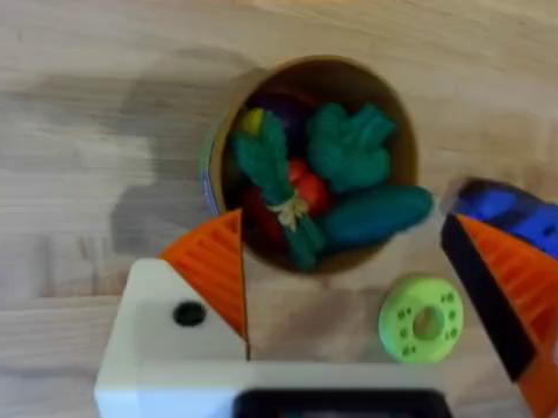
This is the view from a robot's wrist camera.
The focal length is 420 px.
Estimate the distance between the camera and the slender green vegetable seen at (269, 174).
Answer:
247 mm.
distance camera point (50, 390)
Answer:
305 mm.
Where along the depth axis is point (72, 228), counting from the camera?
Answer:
297 mm.
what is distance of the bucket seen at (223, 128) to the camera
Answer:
234 mm.
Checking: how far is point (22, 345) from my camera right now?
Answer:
293 mm.
